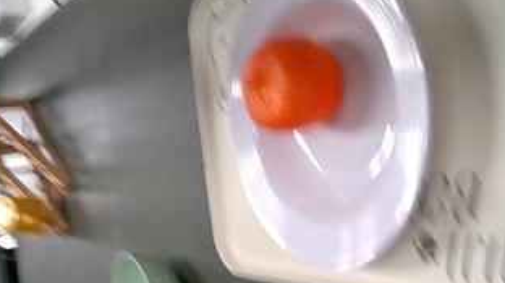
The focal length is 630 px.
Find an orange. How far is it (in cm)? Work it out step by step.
Position in the image: (292, 75)
Endpoints: (241, 84), (342, 84)
Apparent span = 342 - 241 = 101 px
Physical span ~ 7.1 cm
Depth = focal length * physical span / apparent span = 630 * 7.1 / 101 = 44.3 cm
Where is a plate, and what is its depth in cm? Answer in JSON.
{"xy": [331, 188], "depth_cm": 47.5}
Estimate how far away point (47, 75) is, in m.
1.11
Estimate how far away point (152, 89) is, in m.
0.74
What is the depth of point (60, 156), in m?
1.10
